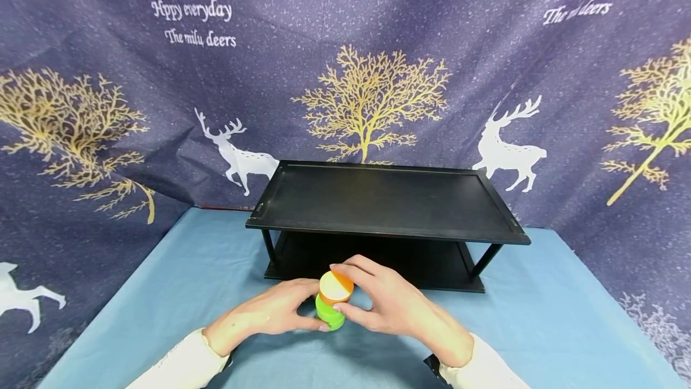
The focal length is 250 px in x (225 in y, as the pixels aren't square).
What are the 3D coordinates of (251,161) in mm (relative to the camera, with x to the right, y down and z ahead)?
(-229, -88, 605)

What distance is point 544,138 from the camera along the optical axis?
1.758 feet

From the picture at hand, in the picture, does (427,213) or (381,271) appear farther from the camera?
(427,213)

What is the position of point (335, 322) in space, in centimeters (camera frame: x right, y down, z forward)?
(-1.9, 24.7, 44.0)

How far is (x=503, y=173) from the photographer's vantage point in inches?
23.46

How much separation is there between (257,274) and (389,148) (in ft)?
1.363

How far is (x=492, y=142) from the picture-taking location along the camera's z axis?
553 mm

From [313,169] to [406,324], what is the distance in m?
0.376

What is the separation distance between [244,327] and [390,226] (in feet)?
0.899

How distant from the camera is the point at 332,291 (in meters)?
0.383

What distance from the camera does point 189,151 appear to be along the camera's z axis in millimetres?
583

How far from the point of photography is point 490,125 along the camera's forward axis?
0.530 m

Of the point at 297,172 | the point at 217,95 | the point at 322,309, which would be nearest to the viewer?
the point at 322,309

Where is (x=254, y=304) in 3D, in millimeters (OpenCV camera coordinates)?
(-142, 186, 389)

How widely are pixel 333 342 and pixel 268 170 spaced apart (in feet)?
1.407

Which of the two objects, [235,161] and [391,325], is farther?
[235,161]

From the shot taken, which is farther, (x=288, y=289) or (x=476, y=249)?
(x=476, y=249)

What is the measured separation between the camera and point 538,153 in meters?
0.557

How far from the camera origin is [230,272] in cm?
54.3

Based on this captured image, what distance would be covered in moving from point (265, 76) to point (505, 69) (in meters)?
0.398

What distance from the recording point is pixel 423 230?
1.379ft

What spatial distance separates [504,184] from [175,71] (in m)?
0.749

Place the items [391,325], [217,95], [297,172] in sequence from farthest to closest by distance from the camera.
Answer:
1. [297,172]
2. [217,95]
3. [391,325]
